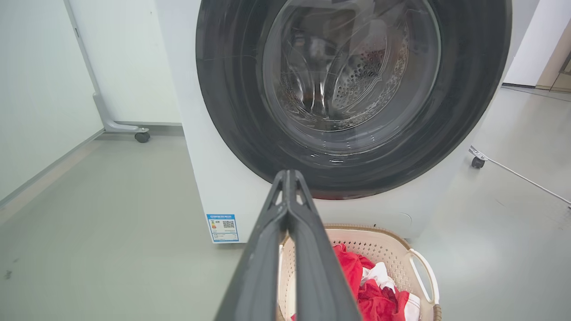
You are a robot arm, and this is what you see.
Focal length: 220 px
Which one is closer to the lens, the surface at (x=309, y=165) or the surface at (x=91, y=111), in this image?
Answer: The surface at (x=309, y=165)
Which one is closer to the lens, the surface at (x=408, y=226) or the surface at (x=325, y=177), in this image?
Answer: The surface at (x=325, y=177)
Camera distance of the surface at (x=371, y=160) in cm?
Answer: 44.8 centimetres
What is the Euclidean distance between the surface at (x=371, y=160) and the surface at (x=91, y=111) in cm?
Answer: 129.6 centimetres
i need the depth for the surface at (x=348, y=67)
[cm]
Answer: 40.1 centimetres
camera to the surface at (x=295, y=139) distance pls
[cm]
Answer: 43.8 centimetres
